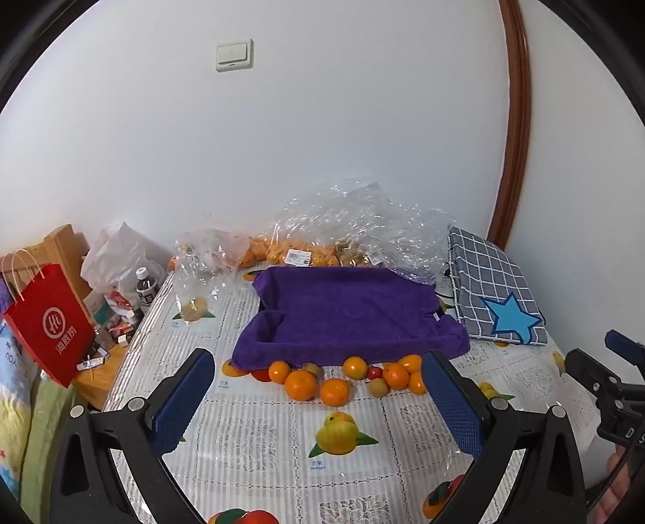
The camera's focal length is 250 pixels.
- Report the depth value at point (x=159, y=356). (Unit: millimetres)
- Depth: 341 mm.
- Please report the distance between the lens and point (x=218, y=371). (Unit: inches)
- The camera is 13.1 in from point (x=218, y=371).
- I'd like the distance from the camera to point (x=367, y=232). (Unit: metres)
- The camera is 0.564 m from point (x=367, y=232).
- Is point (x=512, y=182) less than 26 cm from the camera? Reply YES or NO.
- NO
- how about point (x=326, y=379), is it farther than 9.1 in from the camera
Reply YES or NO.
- YES
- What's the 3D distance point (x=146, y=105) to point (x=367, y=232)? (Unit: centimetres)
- I get 68.0 cm.
